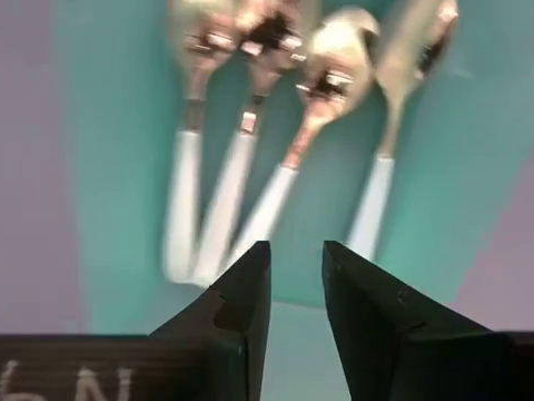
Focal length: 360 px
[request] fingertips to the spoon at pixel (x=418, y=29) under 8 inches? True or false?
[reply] True
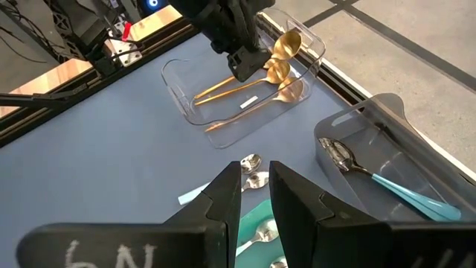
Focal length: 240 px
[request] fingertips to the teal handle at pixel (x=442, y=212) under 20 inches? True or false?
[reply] True
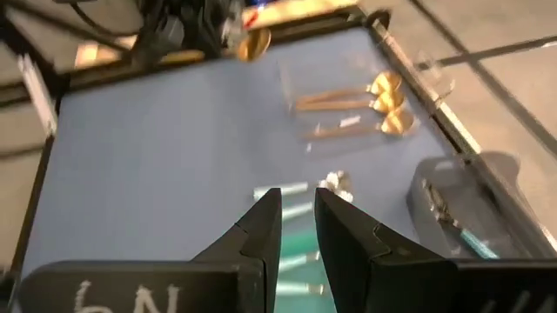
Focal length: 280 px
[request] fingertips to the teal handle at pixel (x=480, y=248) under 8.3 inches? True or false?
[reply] False
